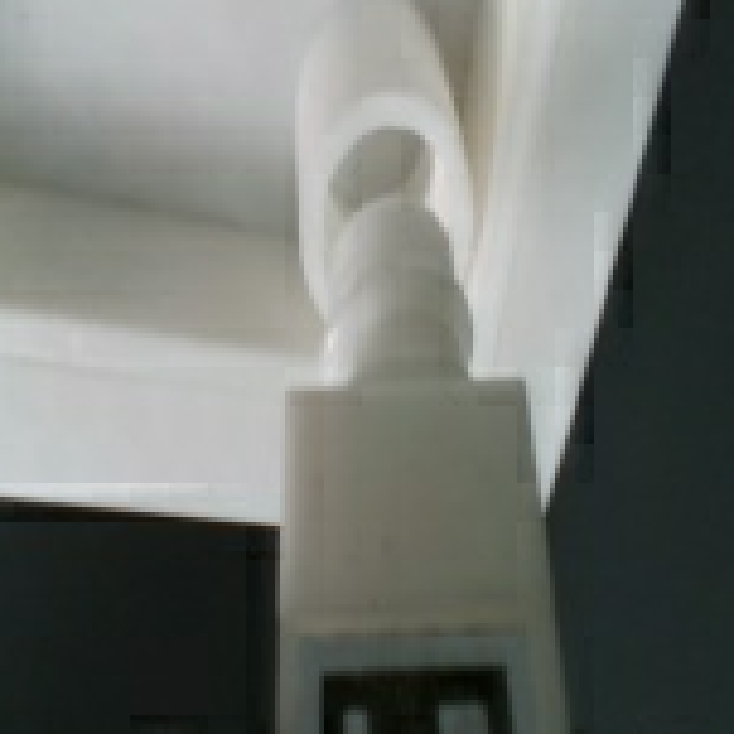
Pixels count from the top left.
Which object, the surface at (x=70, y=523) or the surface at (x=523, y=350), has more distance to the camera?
The surface at (x=70, y=523)

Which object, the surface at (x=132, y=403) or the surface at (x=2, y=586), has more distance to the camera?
The surface at (x=2, y=586)

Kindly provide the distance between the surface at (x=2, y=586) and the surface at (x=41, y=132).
3.1 inches

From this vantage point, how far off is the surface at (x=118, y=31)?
5.9 inches

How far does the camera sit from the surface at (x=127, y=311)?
5.8 inches

